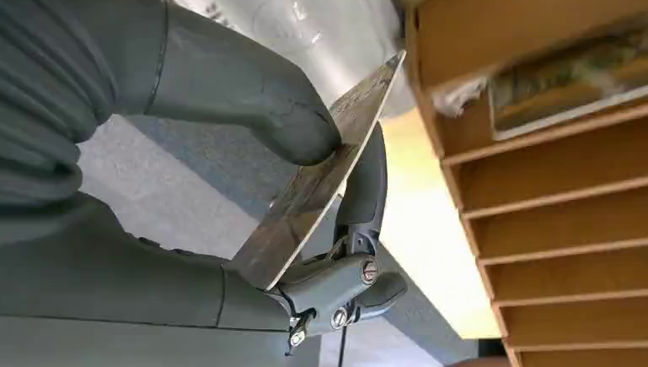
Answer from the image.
[request] The point at column 579, row 205 and the point at column 136, row 216: which of them is farther from the lens?
[reply] the point at column 136, row 216
[request] which one is more distant the wooden slotted rack at pixel column 563, row 196 or the point at column 219, row 231
[reply] the point at column 219, row 231
[request] What's the range from the camera to the point at column 639, row 26? No need to be exact.
[reply] roughly 10 centimetres
[request] Can you tell how far the point at column 478, row 309 is from the camera? No need to be exact.
[reply] roughly 45 centimetres
